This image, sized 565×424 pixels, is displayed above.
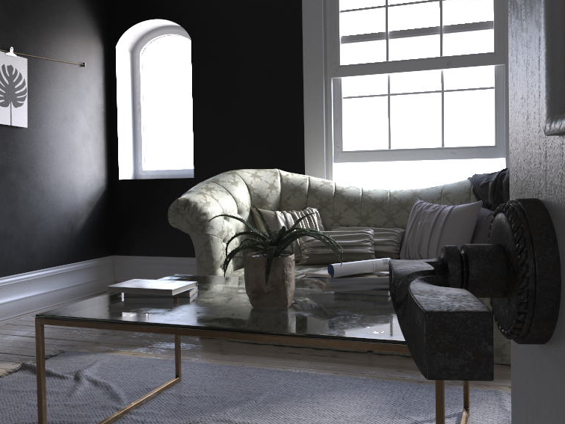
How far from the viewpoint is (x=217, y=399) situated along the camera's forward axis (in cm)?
315

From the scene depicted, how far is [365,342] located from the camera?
6.56ft

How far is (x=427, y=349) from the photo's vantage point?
0.21m

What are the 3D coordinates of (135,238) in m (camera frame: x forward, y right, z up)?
(6.45, -1.44, -0.26)

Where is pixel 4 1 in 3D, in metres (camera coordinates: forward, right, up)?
(5.09, -2.19, 1.67)

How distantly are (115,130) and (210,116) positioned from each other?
1043 mm

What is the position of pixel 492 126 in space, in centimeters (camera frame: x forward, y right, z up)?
(531, 165, 68)

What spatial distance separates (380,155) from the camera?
5.58m

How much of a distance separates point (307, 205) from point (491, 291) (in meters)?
4.75

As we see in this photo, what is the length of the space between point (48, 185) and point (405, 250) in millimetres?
3055

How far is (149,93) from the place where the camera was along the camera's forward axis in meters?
6.70

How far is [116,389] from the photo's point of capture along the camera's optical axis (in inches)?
129

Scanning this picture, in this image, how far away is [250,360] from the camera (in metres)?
3.87

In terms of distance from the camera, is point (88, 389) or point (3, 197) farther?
point (3, 197)

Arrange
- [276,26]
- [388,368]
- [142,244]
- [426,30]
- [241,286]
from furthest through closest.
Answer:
1. [142,244]
2. [276,26]
3. [426,30]
4. [388,368]
5. [241,286]

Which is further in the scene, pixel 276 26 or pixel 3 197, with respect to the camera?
pixel 276 26

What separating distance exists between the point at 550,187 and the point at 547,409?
12 cm

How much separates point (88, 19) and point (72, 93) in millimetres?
778

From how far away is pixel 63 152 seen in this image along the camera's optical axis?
5789 mm

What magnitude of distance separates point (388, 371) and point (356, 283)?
1146 mm

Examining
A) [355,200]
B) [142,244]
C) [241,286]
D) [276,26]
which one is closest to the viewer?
[241,286]

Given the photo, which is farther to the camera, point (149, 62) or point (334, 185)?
point (149, 62)

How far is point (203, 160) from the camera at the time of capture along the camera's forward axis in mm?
6167
